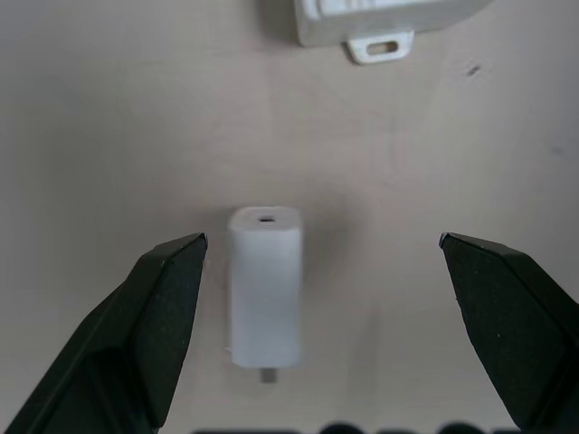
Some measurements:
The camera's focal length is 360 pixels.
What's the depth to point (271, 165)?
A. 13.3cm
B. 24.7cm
A
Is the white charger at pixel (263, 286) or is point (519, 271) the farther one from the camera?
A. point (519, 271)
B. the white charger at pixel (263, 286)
B
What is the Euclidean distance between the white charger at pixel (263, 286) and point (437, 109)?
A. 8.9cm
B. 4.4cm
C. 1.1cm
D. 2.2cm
A
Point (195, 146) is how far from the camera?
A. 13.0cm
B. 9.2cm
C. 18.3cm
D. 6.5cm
A
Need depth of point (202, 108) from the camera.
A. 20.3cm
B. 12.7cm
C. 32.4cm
B
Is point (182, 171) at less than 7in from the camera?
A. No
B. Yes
B
